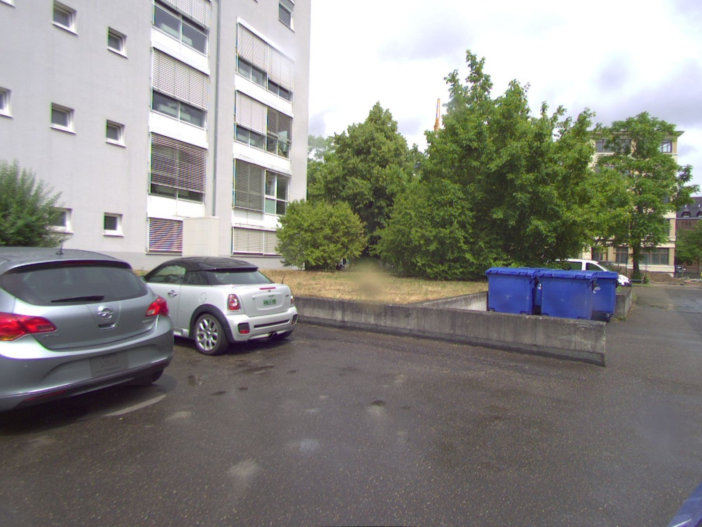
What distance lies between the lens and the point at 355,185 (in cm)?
3190

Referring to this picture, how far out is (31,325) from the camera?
3693 mm

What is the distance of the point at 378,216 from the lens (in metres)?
32.8

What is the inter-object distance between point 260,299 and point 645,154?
139 ft

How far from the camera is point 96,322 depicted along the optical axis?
4.01 metres

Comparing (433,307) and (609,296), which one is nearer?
(433,307)

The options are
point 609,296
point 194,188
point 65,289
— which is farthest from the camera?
point 194,188

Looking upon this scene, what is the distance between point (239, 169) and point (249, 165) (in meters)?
1.83

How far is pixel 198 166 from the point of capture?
1878cm

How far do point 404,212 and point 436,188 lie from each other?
1.47 m

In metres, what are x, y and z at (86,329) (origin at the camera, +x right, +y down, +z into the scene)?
(-2.30, 0.55, 3.93)

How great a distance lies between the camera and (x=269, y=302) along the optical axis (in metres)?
7.08

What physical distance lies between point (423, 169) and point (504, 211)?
16.9ft

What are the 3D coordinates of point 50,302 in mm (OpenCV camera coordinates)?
(-2485, 309, 3743)

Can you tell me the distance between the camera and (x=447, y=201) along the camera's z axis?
15779 millimetres

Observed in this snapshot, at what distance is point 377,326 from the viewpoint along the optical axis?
7827mm

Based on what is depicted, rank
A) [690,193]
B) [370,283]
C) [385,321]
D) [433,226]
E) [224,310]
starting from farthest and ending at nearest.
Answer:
[690,193] > [433,226] > [370,283] > [385,321] > [224,310]

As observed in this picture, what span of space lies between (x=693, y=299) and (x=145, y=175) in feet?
80.3

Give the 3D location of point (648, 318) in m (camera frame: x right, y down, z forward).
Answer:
(8.42, 1.50, 11.96)

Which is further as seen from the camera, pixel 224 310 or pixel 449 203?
pixel 449 203

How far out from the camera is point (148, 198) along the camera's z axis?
55.2ft

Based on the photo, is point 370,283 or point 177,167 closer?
point 370,283

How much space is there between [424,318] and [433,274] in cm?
865
